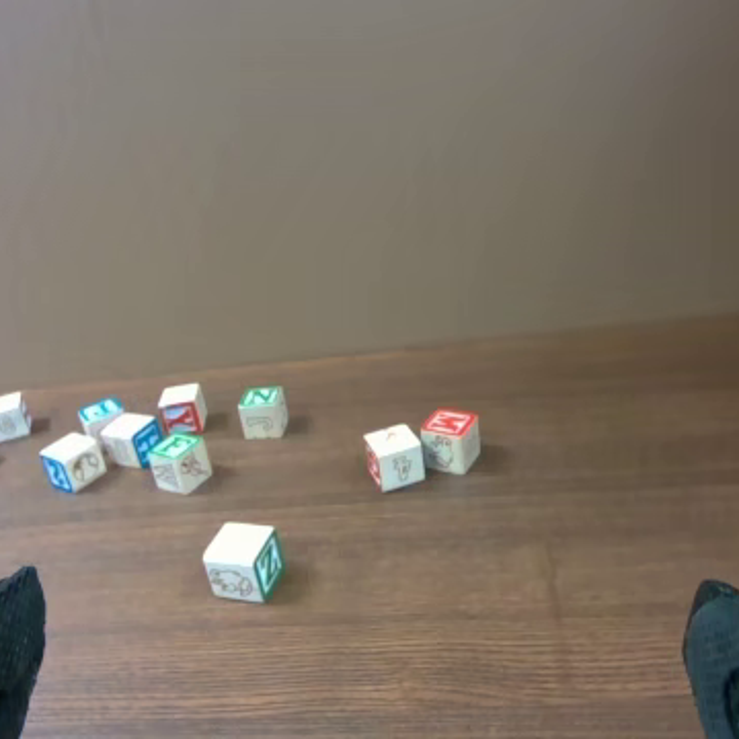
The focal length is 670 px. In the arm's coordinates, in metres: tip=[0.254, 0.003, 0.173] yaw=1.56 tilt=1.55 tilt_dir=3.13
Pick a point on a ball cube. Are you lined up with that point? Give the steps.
Ball cube: pixel (397, 469)
Going straight down, the gripper lands: below the picture
Gap right in the picture ≈ -0.002 m
Gap up in the picture ≈ 0.288 m
Picture right, in the arm's axes = (cos(yaw), sin(yaw)) = (cos(1.56), sin(1.56)) = (0.011, 1.000)
Picture up, in the arm's axes = (-sin(yaw), cos(yaw)) = (-1.000, 0.011)
Move = gap right × picture right + gap up × picture up = -0.002 × (0.011, 1.000) + 0.288 × (-1.000, 0.011) = (-0.288, 0.001) m
Goal = tip + move = (0.254, 0.003) + (-0.288, 0.001) = (-0.034, 0.004) m
Length of the move = √((-0.288)² + 0.001²) = 0.288 m
Lined up (within 0.02 m)? 0.288 ≥ 0.02, so no
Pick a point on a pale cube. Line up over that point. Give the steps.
Pale cube: pixel (181, 464)
Going straight down, the gripper lands: below the picture
Gap right in the picture ≈ -0.147 m
Gap up in the picture ≈ 0.309 m
Picture right, in the arm's axes = (cos(yaw), sin(yaw)) = (cos(1.56), sin(1.56)) = (0.011, 1.000)
Picture up, in the arm's axes = (-sin(yaw), cos(yaw)) = (-1.000, 0.011)
Move = gap right × picture right + gap up × picture up = -0.147 × (0.011, 1.000) + 0.309 × (-1.000, 0.011) = (-0.311, -0.144) m
Goal = tip + move = (0.254, 0.003) + (-0.311, -0.144) = (-0.057, -0.141) m
Length of the move = √((-0.311)² + (-0.144)²) = 0.343 m
Lined up already (within 0.02 m)? 0.343 ≥ 0.02, so no
